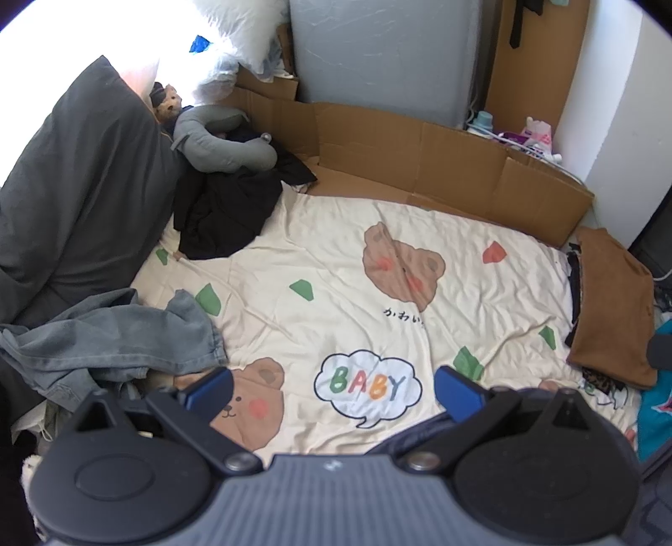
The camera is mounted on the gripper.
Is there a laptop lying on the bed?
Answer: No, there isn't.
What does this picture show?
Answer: A gripper is held over a bed with a cream, bear-print sheet, with clothes and pillows around its edges and cardboard along the far side.
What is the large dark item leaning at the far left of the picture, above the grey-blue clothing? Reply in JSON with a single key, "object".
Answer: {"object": "dark grey pillow"}
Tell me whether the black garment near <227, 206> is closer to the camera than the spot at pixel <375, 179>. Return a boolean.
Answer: true
